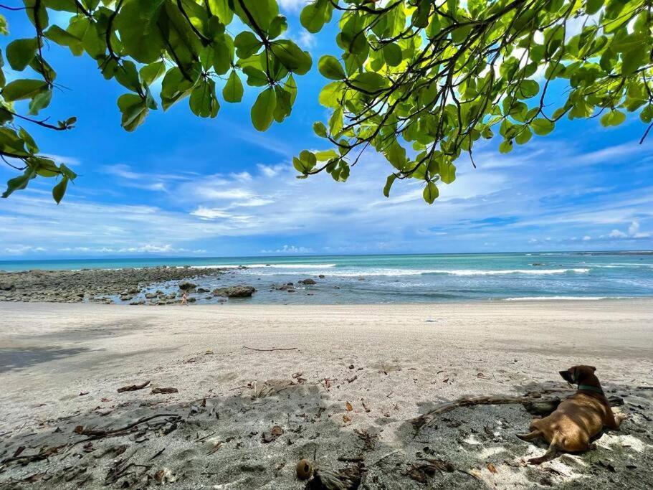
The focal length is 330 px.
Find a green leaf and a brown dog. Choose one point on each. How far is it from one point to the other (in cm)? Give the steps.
Green leaf: at (264, 109), depth ≈ 135.4 cm
Brown dog: at (575, 416), depth ≈ 206.9 cm
Gap in the image plane ≈ 243.3 cm
Depth gap = 206.9 − 135.4 = 71.5 cm
Distance = √(gap in the image plane² + depth gap²) = √(243.3² + 71.5²) = 253.6 cm
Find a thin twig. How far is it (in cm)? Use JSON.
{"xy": [269, 349], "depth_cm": 434.9}
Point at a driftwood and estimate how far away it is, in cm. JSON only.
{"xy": [482, 401], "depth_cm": 250.8}
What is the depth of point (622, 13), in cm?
179.0
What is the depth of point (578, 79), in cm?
202.9
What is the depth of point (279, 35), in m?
1.242
